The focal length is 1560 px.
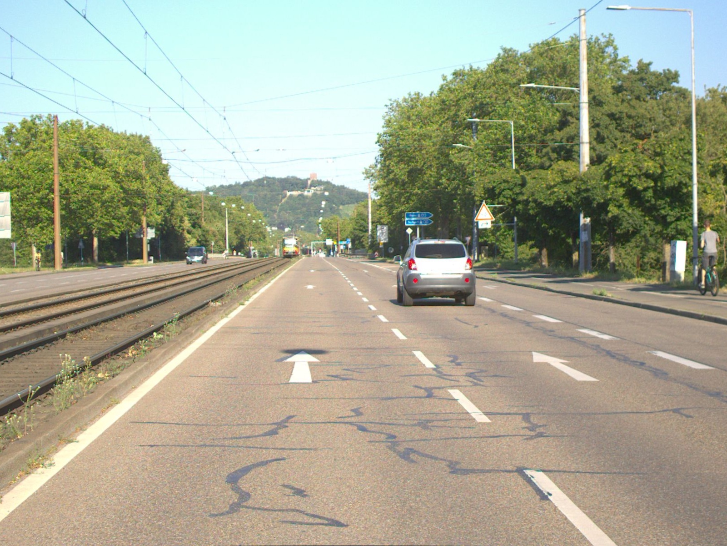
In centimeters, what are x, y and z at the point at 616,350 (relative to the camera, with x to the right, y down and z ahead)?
(360, 108, 2221)

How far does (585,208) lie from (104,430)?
58916 mm

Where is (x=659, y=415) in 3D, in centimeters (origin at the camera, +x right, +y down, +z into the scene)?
(265, 126, 1397)

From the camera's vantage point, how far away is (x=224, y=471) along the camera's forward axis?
34.3 feet

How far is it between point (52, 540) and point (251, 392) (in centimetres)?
788

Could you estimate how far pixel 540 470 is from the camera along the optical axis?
10496mm

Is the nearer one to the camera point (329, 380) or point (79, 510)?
point (79, 510)

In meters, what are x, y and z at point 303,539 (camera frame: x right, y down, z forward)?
(-0.31, 1.37, 8.04)

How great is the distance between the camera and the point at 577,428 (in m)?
12.9

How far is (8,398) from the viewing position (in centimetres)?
1648

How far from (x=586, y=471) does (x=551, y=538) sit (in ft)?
8.25

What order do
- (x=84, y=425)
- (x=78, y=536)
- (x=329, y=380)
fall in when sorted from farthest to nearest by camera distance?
(x=329, y=380) > (x=84, y=425) > (x=78, y=536)

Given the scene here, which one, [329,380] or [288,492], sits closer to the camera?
[288,492]

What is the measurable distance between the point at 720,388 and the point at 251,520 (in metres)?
9.27

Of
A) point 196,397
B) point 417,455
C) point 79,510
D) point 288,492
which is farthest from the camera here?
point 196,397

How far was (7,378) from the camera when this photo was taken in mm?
18982

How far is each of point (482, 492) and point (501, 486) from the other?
1.05ft

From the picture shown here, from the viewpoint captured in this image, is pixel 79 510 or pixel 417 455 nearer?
pixel 79 510

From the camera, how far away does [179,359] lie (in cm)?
1975

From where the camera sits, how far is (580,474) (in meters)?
10.3

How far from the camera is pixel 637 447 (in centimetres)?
1179

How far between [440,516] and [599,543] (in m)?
1.08

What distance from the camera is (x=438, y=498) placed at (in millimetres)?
9361
